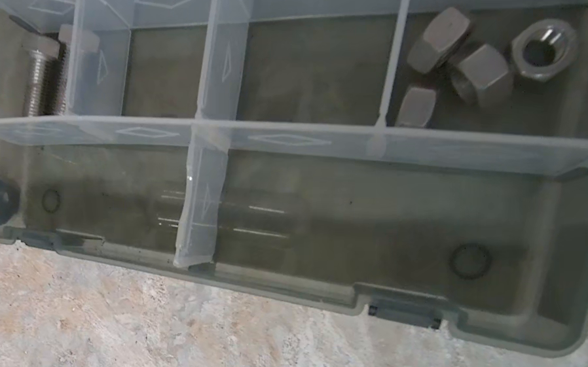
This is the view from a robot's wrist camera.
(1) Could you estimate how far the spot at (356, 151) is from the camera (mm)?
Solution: I'd say 231 mm.
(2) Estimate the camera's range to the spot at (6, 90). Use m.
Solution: Its depth is about 0.254 m.
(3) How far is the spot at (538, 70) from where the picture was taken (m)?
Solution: Maybe 0.234 m.
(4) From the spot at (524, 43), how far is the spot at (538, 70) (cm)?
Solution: Estimated: 1.2 cm.
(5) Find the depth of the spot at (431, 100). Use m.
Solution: 0.224 m.
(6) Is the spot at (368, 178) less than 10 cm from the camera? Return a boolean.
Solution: false
